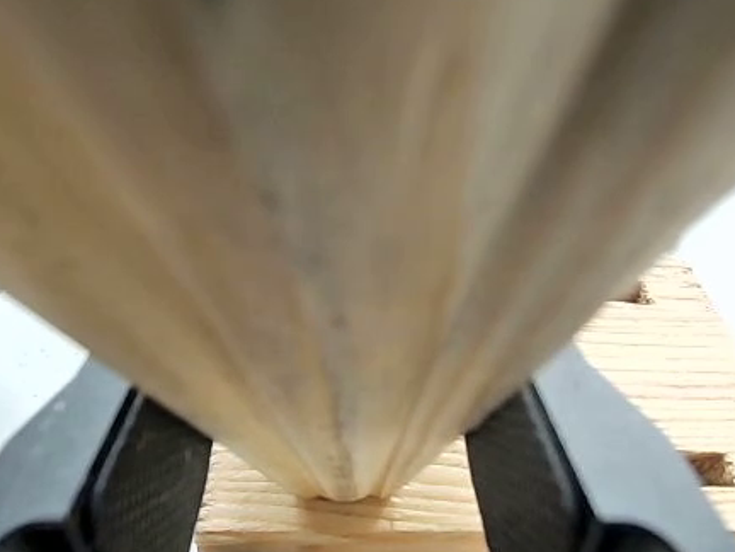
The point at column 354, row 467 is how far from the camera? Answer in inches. About 3.4 inches.
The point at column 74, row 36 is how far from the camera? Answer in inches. About 1.2 inches.
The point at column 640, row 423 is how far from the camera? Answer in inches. About 2.5 inches.
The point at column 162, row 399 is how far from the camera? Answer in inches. About 2.6 inches.
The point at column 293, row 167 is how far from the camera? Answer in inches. About 1.5 inches.
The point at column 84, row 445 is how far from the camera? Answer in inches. About 2.4 inches.
